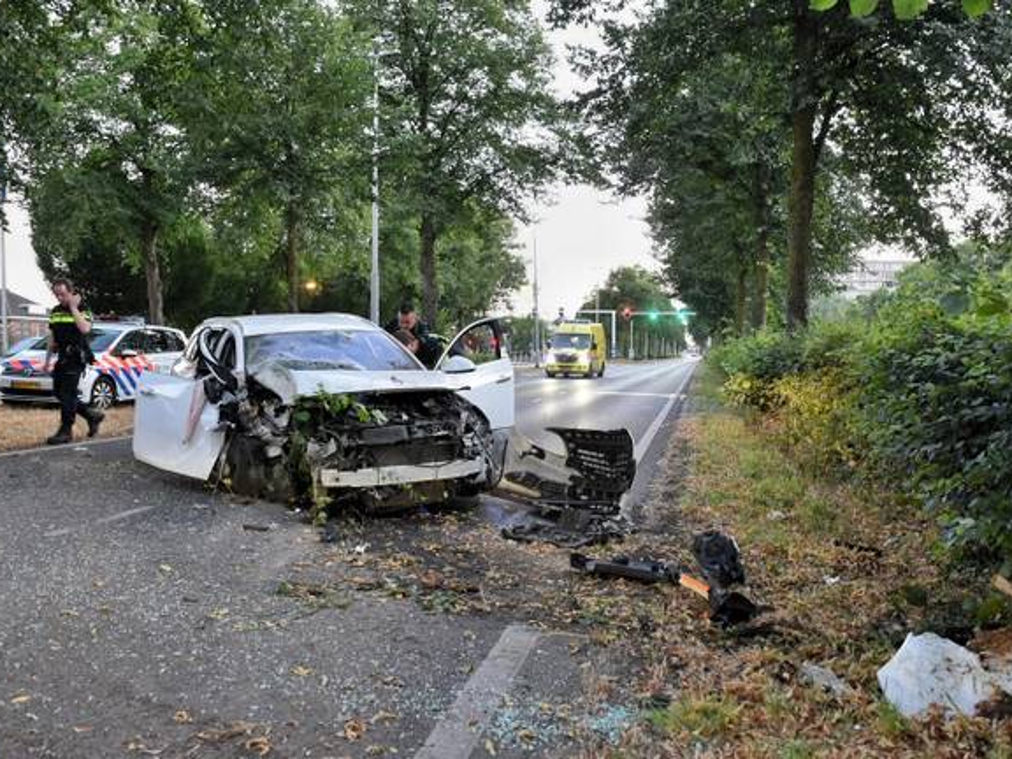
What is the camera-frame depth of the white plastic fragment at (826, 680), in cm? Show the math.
Opposite edges: (799, 668), (853, 692)
True size across the view ≈ 24.9 cm
Size in the image = √((853 − 799)² + (692 − 668)²) = 59 px
Focal length ≈ 830 px
Depth = focal length × true size / size in the image = 830 × 24.9 / 59 = 350.3 cm
